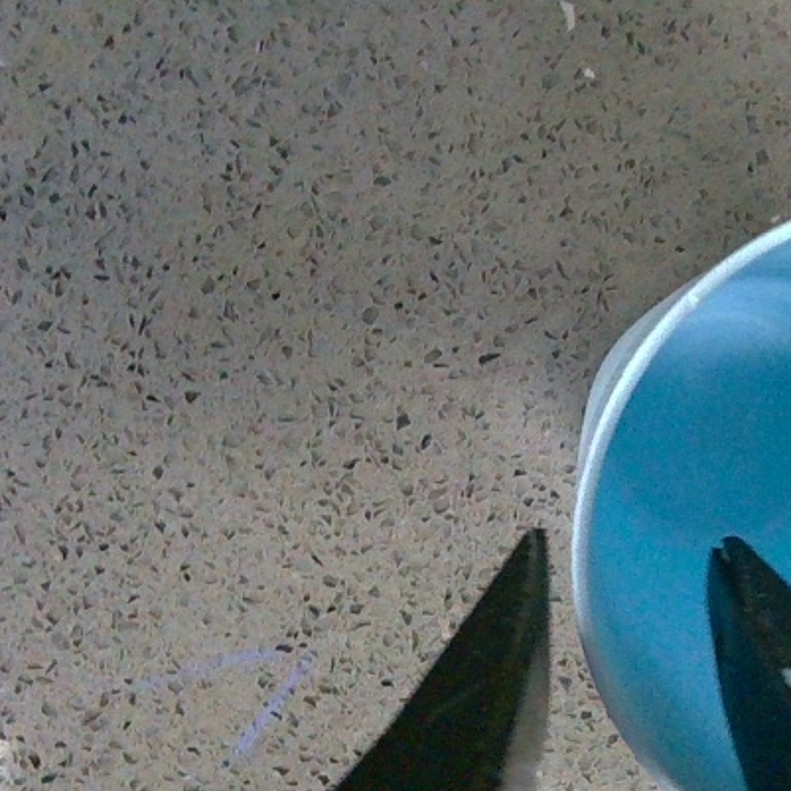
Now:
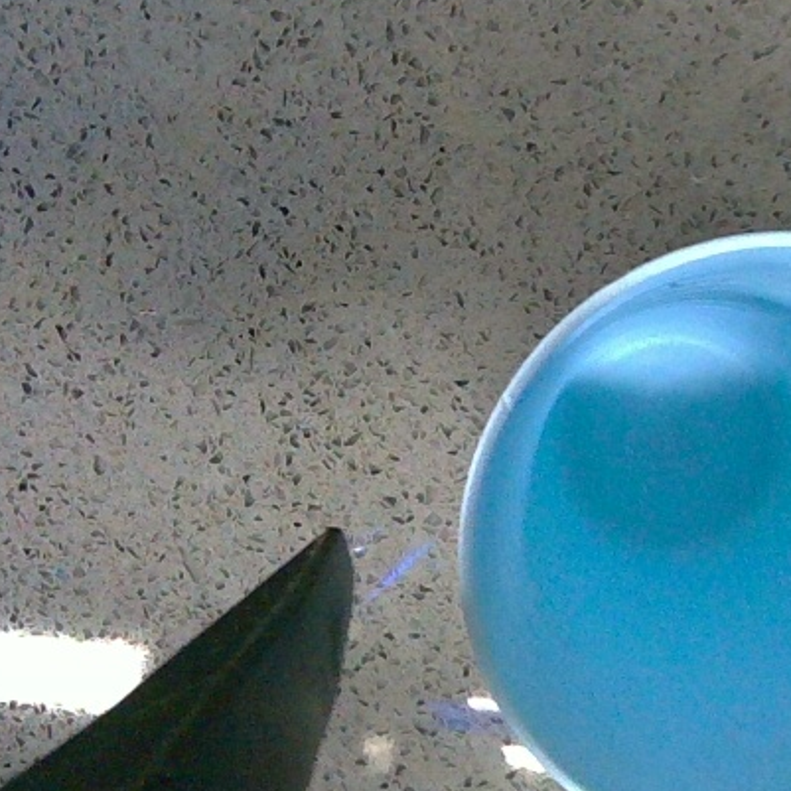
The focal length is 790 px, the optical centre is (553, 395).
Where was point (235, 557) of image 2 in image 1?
out of view
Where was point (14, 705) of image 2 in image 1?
out of view
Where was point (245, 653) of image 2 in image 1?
on the gripper
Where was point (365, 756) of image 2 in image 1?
out of view
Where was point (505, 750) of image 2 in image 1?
out of view
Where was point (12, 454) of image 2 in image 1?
out of view
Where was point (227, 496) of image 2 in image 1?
out of view
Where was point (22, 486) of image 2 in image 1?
out of view
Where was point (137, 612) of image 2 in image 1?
out of view
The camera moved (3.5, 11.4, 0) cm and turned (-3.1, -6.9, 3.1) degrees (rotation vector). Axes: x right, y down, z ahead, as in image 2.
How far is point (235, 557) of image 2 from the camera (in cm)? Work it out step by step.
In image 1: out of view, so can't triangulate
Estimated depth ≈ 17.6 cm
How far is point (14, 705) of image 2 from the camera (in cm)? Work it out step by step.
In image 1: out of view, so can't triangulate
Estimated depth ≈ 17.9 cm
